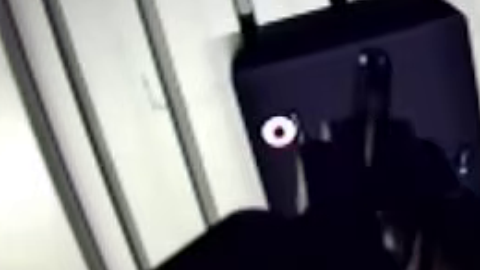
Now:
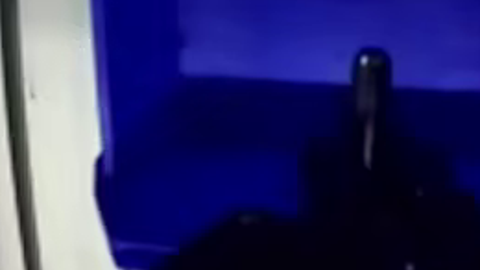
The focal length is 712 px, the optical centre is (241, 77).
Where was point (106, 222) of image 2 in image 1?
out of view
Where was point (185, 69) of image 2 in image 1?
out of view
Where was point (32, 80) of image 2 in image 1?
out of view
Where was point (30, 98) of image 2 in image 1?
out of view
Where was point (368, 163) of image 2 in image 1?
on the gripper
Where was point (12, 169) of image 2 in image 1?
out of view
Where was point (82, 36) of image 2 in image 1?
out of view
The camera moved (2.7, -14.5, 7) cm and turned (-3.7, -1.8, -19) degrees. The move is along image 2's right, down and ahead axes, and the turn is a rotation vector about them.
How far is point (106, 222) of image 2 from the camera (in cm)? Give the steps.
Match in image 1: out of view, so can't triangulate
Estimated depth ≈ 22.9 cm
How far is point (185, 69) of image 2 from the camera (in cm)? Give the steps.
Match in image 1: out of view, so can't triangulate
Estimated depth ≈ 26.6 cm
